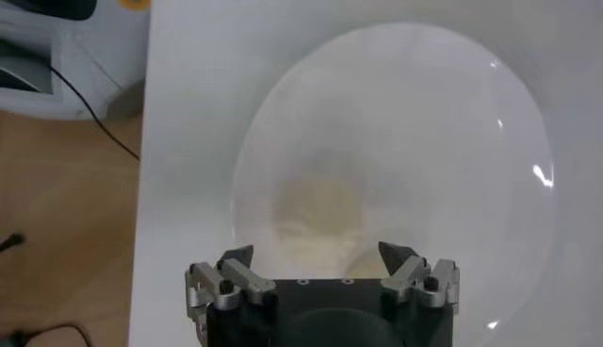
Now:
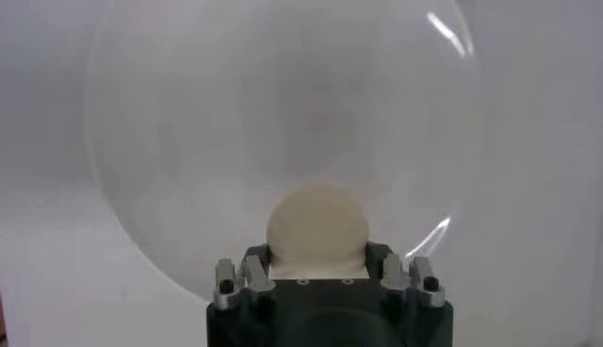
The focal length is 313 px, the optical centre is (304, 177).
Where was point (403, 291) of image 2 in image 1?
on the gripper
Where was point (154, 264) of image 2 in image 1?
hidden
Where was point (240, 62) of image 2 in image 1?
[353, 148]
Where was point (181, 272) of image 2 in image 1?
hidden
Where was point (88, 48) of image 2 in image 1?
[238, 128]
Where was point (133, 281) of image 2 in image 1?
hidden
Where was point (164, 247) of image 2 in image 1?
hidden
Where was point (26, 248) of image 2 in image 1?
[161, 283]
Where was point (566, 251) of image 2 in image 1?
out of view
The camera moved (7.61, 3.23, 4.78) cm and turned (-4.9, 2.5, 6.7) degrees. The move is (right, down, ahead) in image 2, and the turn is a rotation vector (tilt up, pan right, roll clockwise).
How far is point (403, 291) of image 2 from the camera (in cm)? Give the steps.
Match in image 1: it moves with the camera, so can't triangulate
Depth by eye ≈ 15.4 cm
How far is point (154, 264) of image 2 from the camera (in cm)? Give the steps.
Match in image 1: hidden, so can't triangulate
Depth by eye ≈ 24.7 cm
